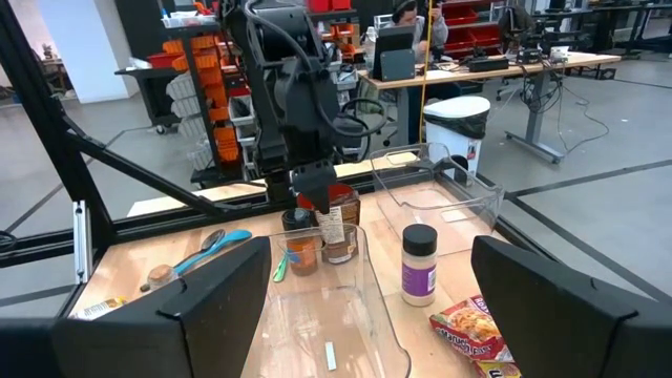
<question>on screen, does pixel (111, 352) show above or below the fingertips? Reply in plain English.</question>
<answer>Pixel (111, 352) appears below the fingertips in the image.</answer>
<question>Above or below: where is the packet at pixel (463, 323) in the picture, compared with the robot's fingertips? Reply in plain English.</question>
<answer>The packet at pixel (463, 323) appears below the robot's fingertips in the picture.</answer>
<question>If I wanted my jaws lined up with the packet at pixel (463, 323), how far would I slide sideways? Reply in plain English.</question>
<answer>Lining my fingers up with the packet at pixel (463, 323) takes a sideways move of 136 mm to the right.</answer>
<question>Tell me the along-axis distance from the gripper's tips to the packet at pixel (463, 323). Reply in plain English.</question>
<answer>Looking down the gripper's axis, the fingertips are behind the packet at pixel (463, 323) by 219 mm.</answer>
